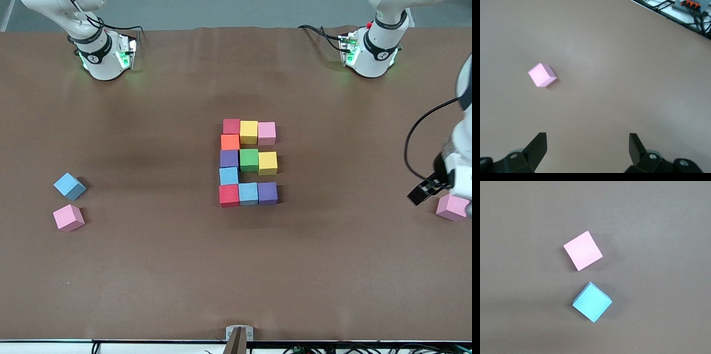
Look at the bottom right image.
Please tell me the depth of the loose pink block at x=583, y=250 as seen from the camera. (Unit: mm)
About 579 millimetres
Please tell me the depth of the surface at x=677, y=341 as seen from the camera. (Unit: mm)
About 648 millimetres
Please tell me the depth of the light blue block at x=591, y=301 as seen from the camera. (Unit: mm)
About 584 millimetres
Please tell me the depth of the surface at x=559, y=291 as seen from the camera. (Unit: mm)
About 640 millimetres
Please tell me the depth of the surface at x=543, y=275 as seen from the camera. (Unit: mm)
About 638 millimetres
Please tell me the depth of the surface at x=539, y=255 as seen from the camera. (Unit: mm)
About 636 millimetres
